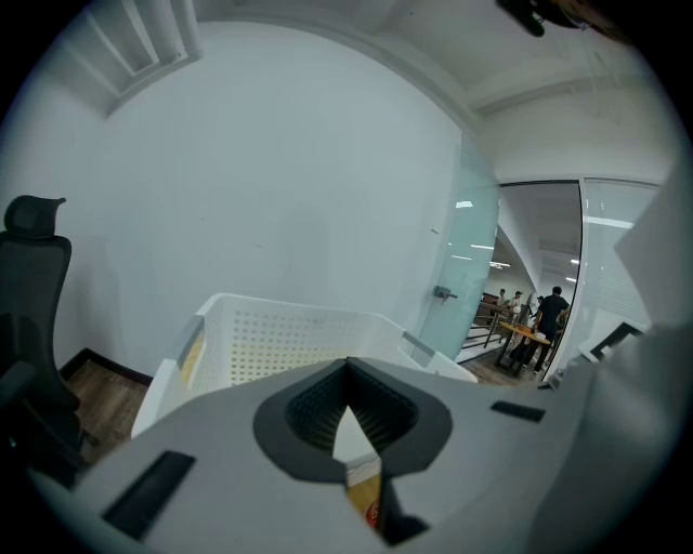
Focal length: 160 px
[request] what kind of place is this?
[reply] An indoor office-type room
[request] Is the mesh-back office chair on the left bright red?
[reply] No, the office chair on the left is black.
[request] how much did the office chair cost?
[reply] Can't tell from a photo
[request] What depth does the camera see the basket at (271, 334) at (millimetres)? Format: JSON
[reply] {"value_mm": 277}
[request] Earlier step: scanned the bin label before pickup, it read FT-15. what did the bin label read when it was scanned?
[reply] FT-15
